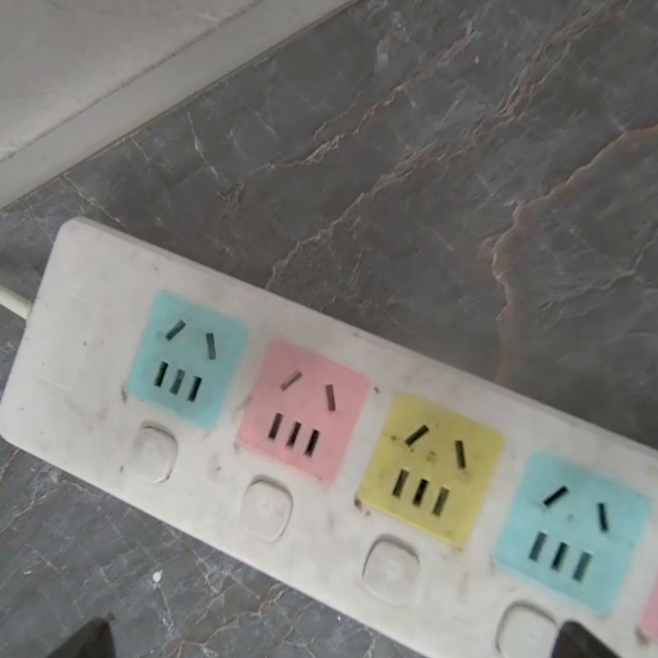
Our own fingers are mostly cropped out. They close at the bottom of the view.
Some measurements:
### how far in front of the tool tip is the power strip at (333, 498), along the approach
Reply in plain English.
Depth-wise, along the approach, the power strip at (333, 498) lies in front of the fingers by 48 millimeters.

